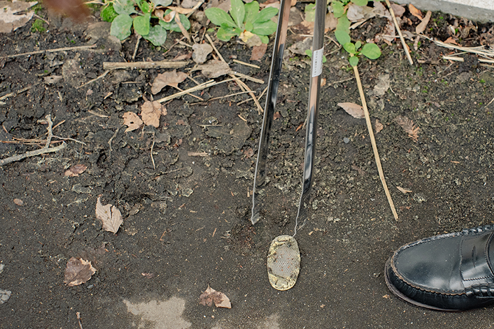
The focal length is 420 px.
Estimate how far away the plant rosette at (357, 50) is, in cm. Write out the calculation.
Opposite edges: (348, 60), (380, 49)
True size ≈ 16.4 cm
Size in the image = √((380 − 348)² + (60 − 49)²) = 34 px
Depth = focal length × true size ÷ size in the image = 420 × 16.4 ÷ 34 = 202.6 cm
